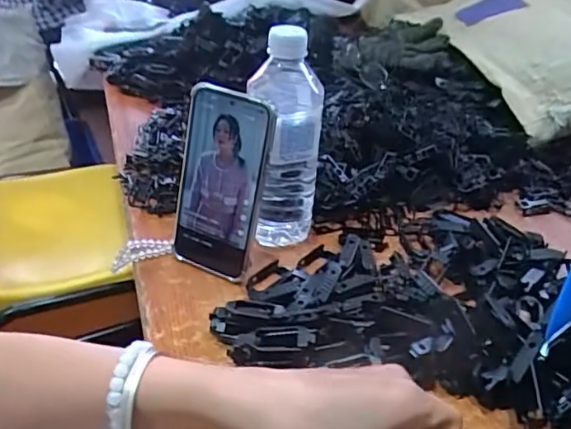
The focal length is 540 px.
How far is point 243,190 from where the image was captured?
1.543 ft

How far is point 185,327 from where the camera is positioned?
45.4 centimetres

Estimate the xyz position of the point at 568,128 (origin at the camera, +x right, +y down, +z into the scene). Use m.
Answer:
(0.377, -0.115, 0.719)

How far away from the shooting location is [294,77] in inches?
19.08

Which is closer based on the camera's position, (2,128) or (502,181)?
(502,181)

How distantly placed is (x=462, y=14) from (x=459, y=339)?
0.56 meters

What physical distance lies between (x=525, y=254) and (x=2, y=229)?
71.4cm

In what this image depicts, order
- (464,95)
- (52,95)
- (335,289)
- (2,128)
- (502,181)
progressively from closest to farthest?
1. (335,289)
2. (502,181)
3. (464,95)
4. (2,128)
5. (52,95)

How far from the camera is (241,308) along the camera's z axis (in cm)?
44.3

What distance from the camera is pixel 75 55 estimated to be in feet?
3.26

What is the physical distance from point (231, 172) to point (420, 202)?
9.71 inches

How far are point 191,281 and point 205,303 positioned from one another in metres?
0.03

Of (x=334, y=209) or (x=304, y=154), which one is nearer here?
(x=304, y=154)

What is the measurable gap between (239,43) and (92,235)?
378 mm

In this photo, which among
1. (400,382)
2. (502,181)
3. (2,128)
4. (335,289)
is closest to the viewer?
(400,382)

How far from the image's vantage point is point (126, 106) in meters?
0.79

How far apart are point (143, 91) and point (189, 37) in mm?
111

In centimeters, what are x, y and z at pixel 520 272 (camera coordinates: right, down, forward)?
(22.0, 5.5, 50.7)

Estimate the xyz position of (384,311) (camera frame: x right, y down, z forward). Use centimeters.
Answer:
(7.9, 7.7, 42.9)

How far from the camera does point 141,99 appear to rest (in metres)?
0.81

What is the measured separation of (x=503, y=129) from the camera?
714 mm

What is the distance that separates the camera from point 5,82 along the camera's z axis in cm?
105.2
